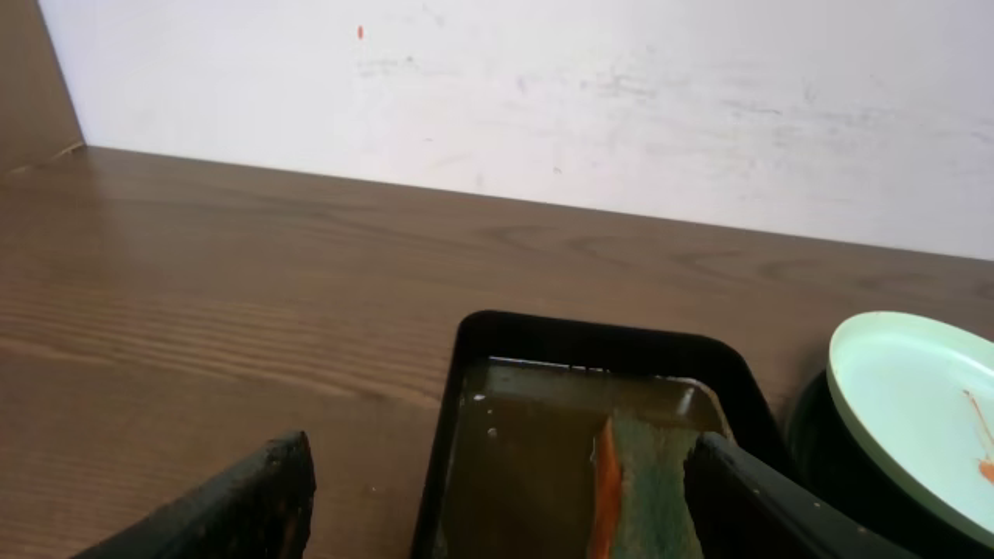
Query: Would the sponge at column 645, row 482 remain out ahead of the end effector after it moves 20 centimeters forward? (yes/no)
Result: No.
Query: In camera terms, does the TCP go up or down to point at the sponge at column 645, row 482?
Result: Down.
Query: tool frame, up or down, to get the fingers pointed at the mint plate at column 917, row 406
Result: Down.
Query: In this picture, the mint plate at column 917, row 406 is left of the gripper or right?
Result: Right.
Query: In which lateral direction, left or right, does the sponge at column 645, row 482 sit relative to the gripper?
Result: Right.
